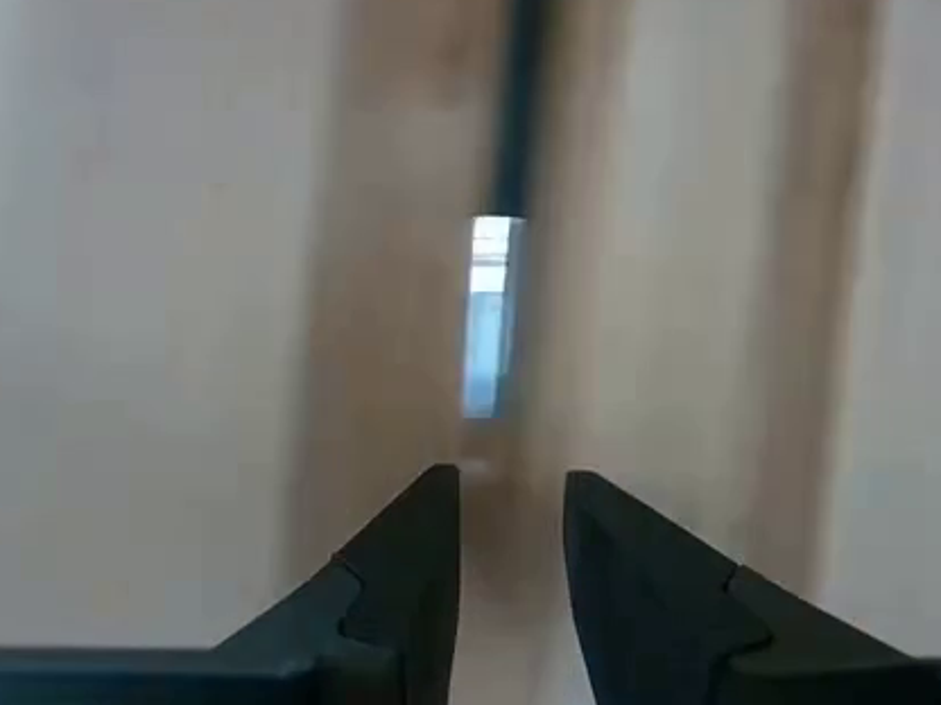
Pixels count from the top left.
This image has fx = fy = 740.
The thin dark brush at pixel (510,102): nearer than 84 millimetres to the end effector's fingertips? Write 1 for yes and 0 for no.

1

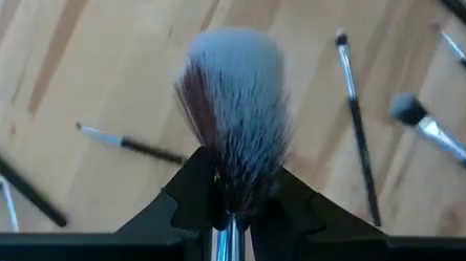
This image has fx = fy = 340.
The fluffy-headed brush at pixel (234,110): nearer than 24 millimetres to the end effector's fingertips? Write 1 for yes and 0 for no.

0

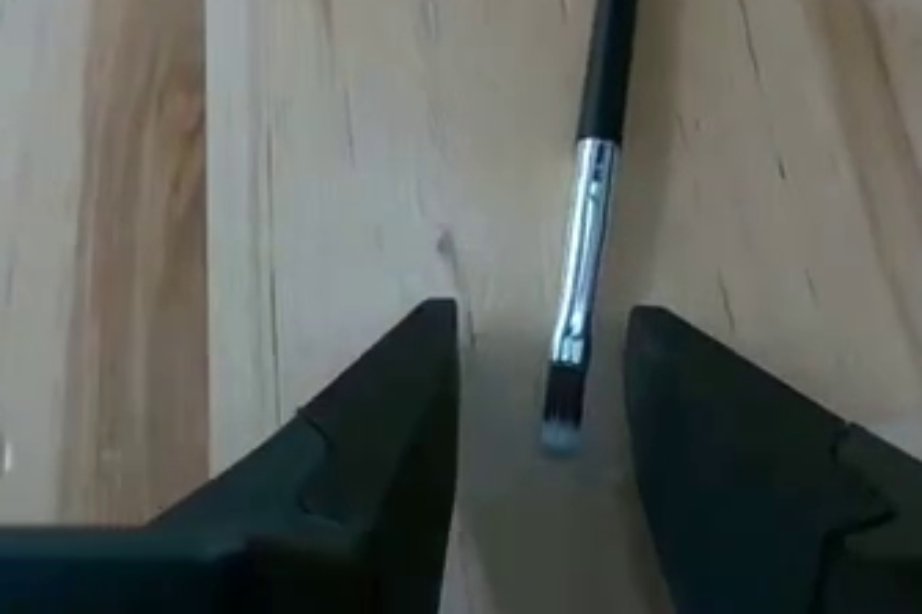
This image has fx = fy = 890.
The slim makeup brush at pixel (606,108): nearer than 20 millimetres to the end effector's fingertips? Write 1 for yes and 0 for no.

0

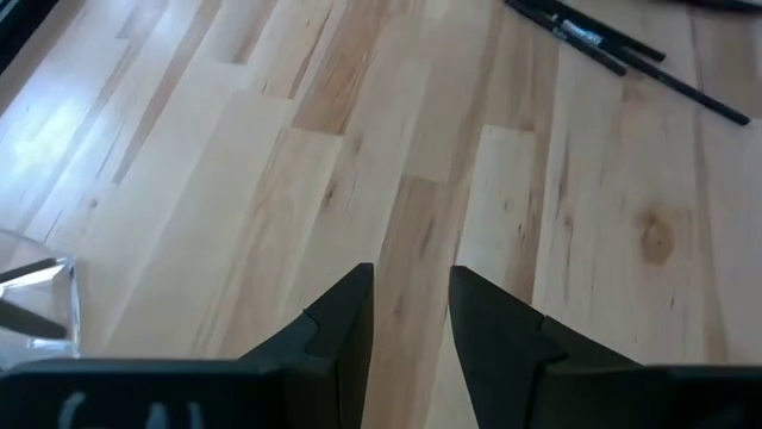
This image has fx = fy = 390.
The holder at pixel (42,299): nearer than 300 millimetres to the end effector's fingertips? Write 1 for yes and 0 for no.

1

